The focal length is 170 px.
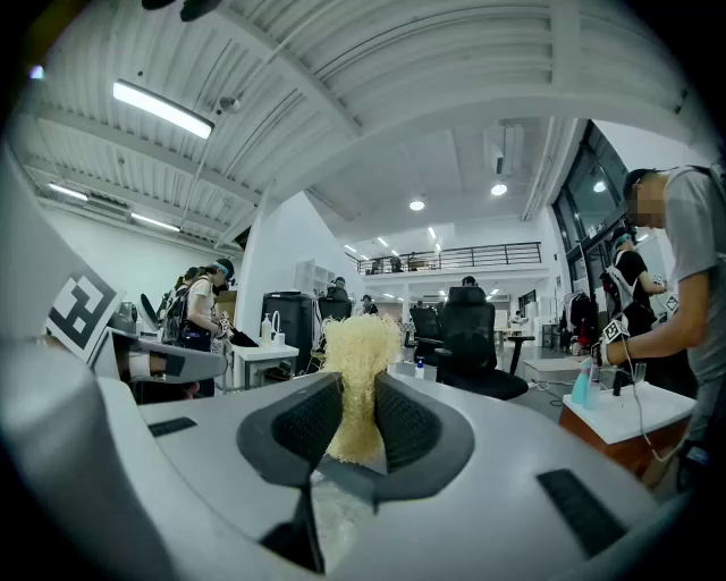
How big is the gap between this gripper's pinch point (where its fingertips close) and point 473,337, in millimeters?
1435

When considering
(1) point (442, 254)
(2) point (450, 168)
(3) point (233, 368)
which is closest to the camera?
(3) point (233, 368)

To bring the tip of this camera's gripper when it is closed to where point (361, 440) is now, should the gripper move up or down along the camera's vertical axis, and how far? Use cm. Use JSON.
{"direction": "down", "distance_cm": 5.0}

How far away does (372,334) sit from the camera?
0.346 feet

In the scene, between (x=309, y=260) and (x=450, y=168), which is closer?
(x=309, y=260)

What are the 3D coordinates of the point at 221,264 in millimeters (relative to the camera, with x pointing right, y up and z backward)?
(-1249, 224, -1271)

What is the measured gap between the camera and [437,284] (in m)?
5.74

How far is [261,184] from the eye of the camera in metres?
2.07

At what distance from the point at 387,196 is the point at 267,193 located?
511.4 centimetres

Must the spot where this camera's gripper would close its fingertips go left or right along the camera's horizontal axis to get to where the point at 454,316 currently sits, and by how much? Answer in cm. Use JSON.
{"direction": "right", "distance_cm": 75.9}

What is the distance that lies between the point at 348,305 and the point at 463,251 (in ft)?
17.55

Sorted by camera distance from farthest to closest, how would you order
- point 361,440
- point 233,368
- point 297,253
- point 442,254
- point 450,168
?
point 442,254 → point 450,168 → point 297,253 → point 233,368 → point 361,440

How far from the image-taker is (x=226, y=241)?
3.53m

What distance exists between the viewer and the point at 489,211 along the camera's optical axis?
4839 millimetres

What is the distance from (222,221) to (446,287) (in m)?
6.88

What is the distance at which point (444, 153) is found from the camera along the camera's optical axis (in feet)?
12.68

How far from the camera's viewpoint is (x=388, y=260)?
23.794 feet

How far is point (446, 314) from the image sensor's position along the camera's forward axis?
1313 millimetres

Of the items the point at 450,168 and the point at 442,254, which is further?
the point at 442,254

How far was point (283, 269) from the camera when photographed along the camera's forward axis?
303.4 cm

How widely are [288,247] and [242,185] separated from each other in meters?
1.41

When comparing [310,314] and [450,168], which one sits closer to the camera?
[310,314]

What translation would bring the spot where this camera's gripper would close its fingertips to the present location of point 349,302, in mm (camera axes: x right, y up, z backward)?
(-124, -81, -1736)

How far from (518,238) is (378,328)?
6.80 m

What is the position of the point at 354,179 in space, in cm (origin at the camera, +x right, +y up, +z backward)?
(-26.7, 391.7, -547.6)

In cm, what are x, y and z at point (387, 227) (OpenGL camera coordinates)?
(107.1, 264.3, -695.4)

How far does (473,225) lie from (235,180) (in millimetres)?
6822
